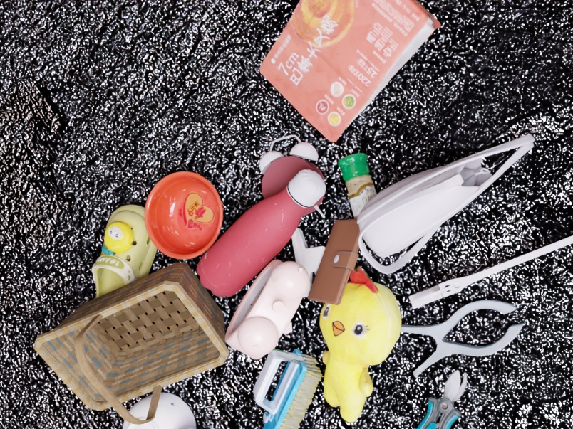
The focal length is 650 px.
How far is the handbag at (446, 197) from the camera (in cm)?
78.5
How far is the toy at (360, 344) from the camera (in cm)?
88.2
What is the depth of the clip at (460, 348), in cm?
87.7
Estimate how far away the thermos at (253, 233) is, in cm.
89.8
